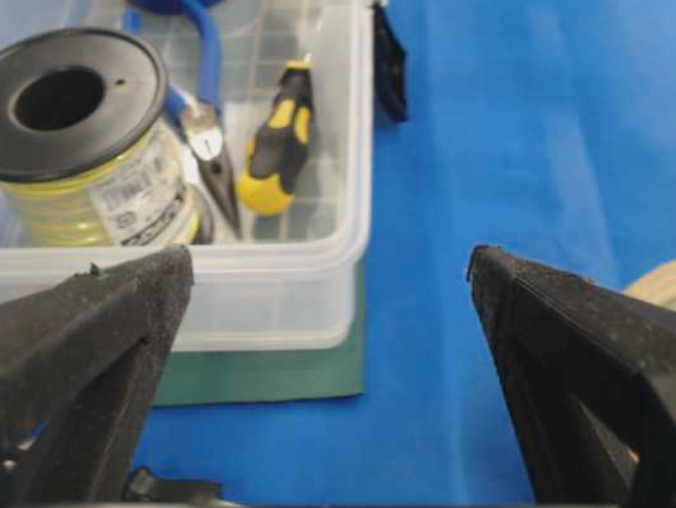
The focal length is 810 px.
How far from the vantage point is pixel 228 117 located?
0.417 m

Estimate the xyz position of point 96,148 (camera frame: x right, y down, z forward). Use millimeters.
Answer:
(-85, -37, 282)

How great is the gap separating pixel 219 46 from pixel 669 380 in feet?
1.259

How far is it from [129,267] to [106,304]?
2.4cm

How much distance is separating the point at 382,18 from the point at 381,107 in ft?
0.176

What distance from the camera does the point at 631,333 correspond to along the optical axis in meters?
0.107

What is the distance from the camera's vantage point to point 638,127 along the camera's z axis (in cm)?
40.4

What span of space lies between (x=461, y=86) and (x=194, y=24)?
0.519ft

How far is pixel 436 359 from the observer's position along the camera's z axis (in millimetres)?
336

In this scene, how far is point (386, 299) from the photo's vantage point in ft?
1.158

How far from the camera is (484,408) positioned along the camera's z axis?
32.2 cm

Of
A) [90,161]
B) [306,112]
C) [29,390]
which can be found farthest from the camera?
[306,112]

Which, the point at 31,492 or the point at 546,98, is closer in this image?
the point at 31,492

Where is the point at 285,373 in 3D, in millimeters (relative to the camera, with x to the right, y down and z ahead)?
(-22, 49, 333)

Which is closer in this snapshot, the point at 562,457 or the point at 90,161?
the point at 562,457

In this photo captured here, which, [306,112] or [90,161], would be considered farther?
[306,112]

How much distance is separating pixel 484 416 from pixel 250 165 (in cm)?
14.8

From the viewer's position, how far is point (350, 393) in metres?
0.327

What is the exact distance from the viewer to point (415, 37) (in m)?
0.451

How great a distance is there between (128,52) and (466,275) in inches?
6.73

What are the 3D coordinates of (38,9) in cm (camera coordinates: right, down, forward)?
(-15.9, -13.0, 42.1)

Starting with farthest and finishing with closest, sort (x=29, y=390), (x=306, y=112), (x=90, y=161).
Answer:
1. (x=306, y=112)
2. (x=90, y=161)
3. (x=29, y=390)

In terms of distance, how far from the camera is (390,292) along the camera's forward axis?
1.165ft
